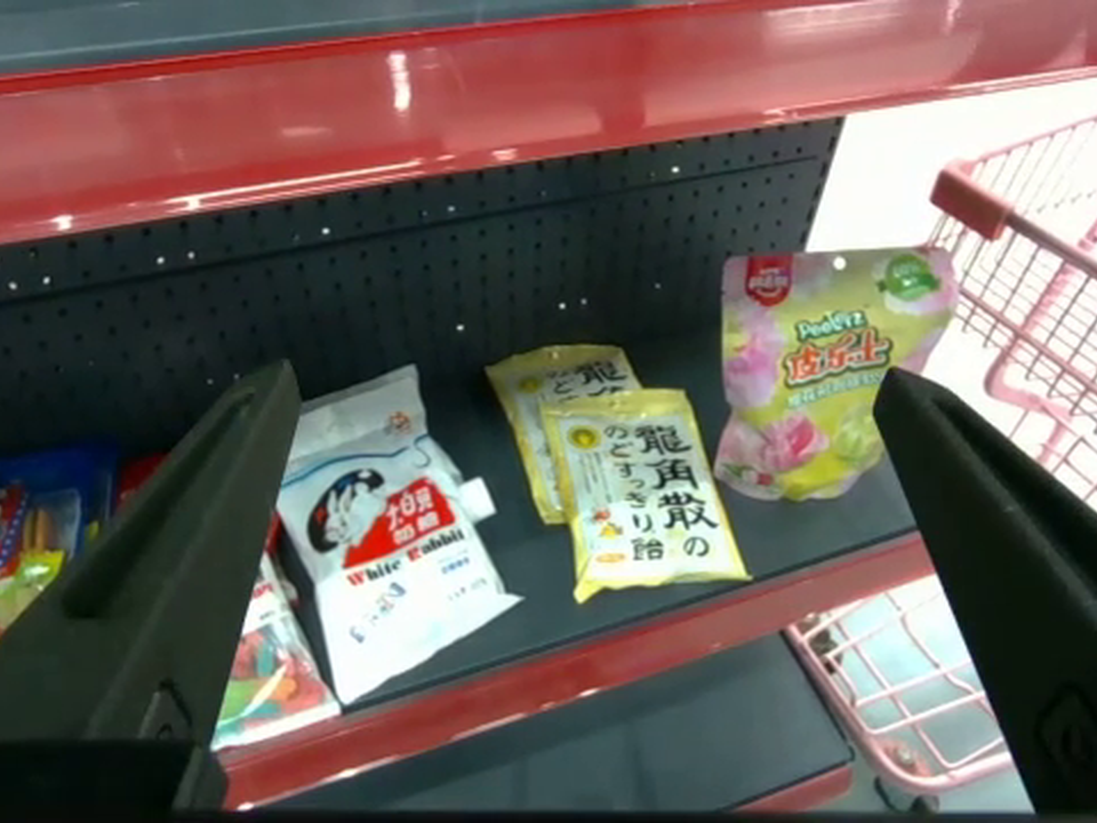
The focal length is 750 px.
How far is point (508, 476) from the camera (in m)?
0.630
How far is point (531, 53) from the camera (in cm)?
22.0
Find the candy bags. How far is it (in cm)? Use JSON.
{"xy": [657, 478], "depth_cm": 60.3}
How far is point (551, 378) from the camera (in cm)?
69.1
